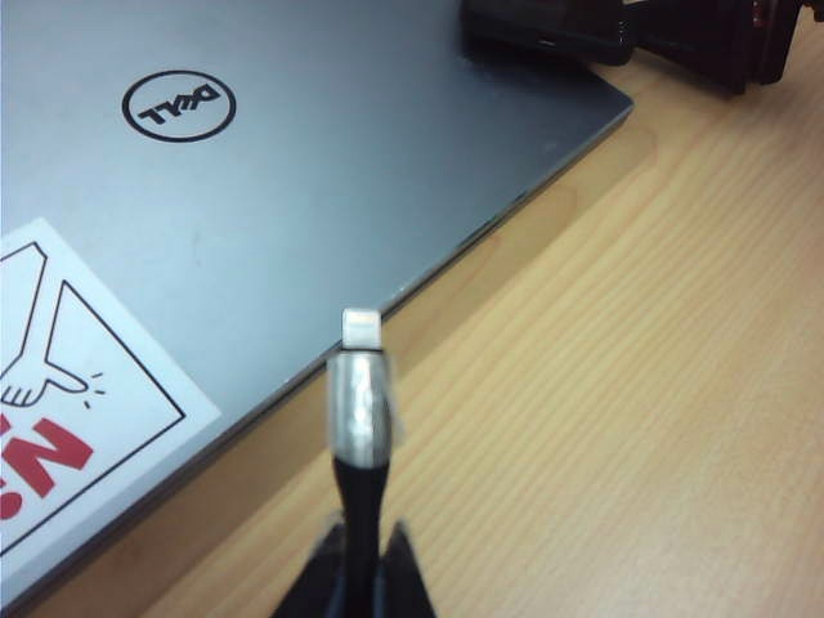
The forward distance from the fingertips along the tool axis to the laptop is 141 millimetres.
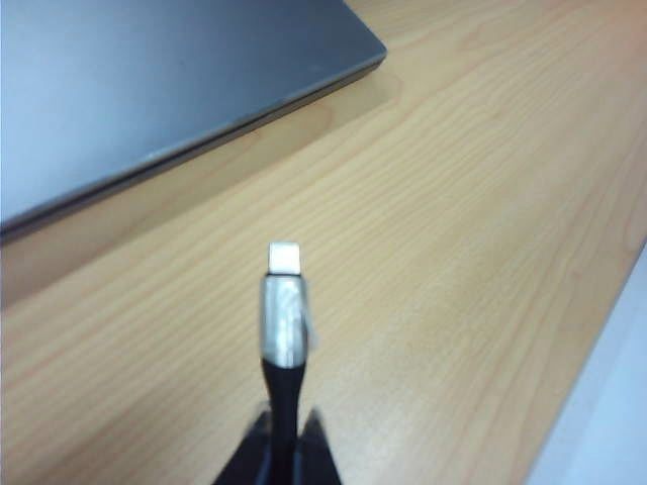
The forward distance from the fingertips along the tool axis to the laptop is 122 millimetres.
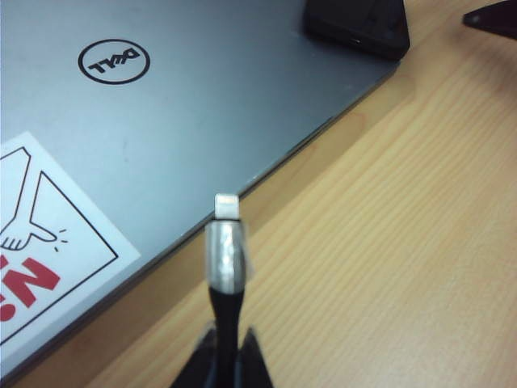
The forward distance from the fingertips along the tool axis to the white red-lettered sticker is 61 millimetres.
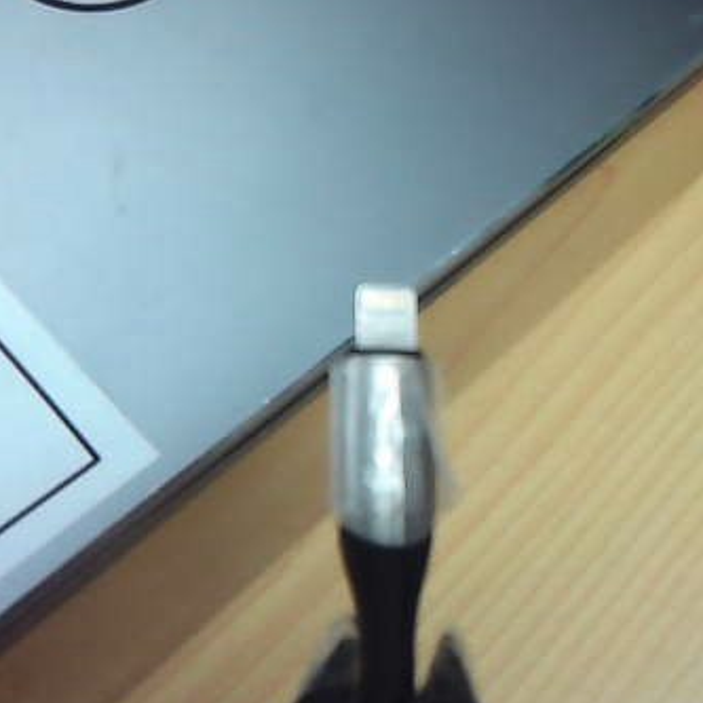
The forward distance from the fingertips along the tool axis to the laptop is 143 millimetres.
